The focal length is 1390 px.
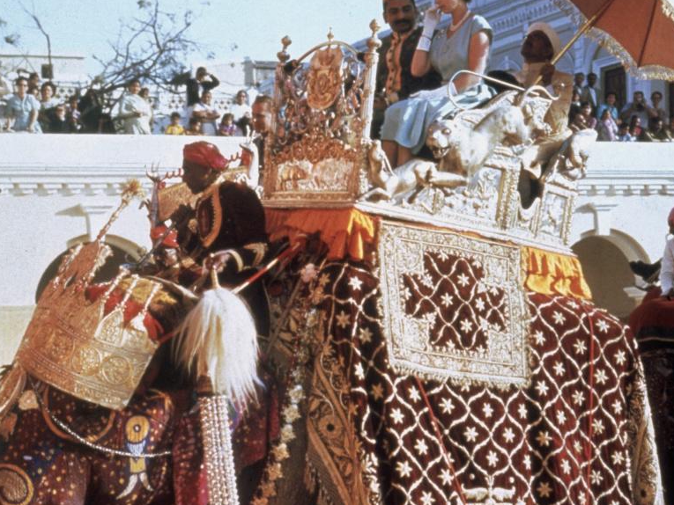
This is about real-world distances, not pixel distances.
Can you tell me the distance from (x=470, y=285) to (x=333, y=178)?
0.83m

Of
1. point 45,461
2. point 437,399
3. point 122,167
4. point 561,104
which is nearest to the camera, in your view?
point 45,461

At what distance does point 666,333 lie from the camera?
26.1 ft

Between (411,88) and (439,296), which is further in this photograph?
(411,88)

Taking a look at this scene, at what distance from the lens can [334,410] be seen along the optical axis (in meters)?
5.71

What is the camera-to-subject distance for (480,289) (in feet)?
20.8

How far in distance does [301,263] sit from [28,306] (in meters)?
10.8

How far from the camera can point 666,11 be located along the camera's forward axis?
22.9 feet

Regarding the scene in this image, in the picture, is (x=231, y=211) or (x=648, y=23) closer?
(x=231, y=211)

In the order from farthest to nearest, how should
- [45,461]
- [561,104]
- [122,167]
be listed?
[122,167], [561,104], [45,461]

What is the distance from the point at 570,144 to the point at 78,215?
1216 centimetres

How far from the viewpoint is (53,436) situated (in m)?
5.12

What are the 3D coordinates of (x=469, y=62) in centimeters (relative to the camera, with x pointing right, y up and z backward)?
(66, 95, -690)

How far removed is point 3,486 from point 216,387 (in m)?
0.87

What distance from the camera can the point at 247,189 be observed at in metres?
6.02

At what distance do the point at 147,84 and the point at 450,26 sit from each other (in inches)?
694

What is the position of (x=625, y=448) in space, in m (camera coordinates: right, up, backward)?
(1.40, -0.95, -6.82)

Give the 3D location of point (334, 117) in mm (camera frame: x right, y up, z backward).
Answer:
(-11, 589, -6046)

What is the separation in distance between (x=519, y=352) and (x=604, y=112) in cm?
1517

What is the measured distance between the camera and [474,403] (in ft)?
20.1

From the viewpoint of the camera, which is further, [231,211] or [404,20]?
[404,20]

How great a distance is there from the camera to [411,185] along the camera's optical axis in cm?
620

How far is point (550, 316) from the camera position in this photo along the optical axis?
6629 mm
